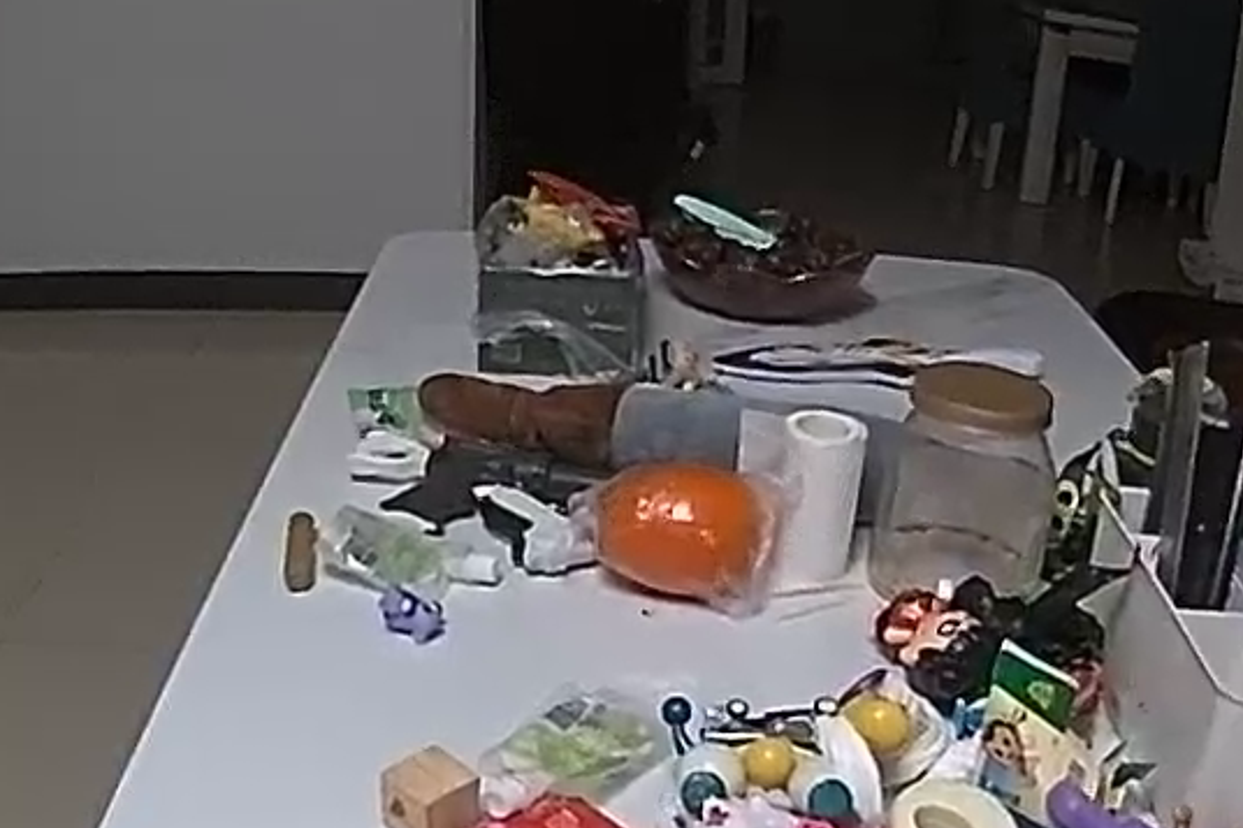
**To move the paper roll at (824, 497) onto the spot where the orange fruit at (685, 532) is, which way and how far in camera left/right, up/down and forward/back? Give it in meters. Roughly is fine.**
Left: 0.10 m / down: 0.02 m / back: 0.03 m.

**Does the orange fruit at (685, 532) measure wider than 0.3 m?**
No.

